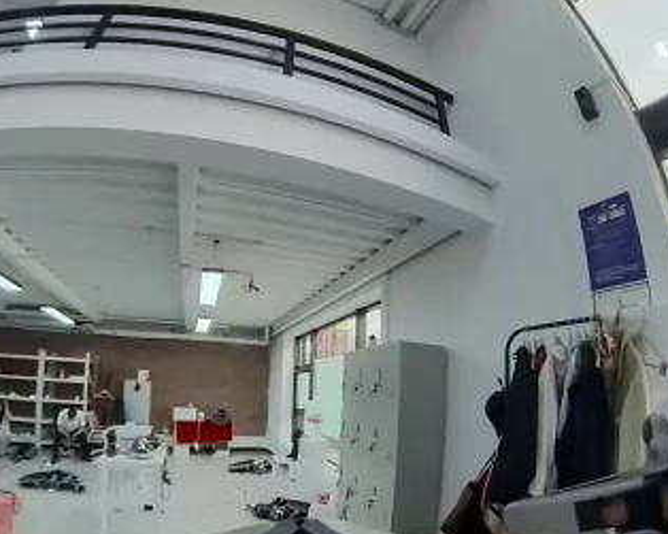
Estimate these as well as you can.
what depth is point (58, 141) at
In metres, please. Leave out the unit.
1.35

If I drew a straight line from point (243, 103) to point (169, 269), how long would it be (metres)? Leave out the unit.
2.61

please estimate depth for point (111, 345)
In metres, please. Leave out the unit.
4.96

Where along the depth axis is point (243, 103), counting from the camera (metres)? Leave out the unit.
1.68

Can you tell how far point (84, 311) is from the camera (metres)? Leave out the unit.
4.57

